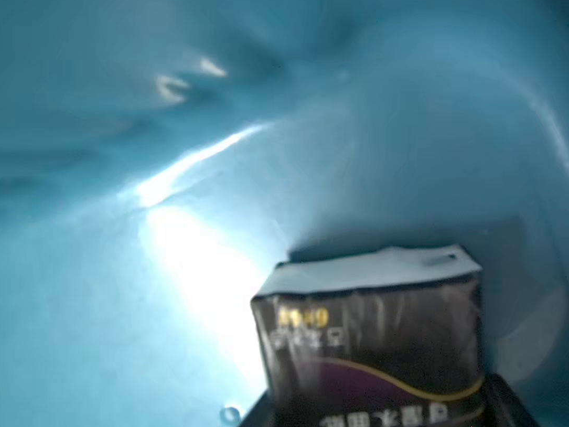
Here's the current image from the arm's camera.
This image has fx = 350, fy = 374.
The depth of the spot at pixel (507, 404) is 65 millimeters.
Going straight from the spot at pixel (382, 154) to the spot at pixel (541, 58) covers 41 millimeters.
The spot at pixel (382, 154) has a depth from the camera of 83 millimeters.
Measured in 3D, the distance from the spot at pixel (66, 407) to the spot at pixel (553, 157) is 148 millimeters.
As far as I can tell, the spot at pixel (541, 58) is 68 millimeters from the camera.
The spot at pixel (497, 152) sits 76 millimeters from the camera.
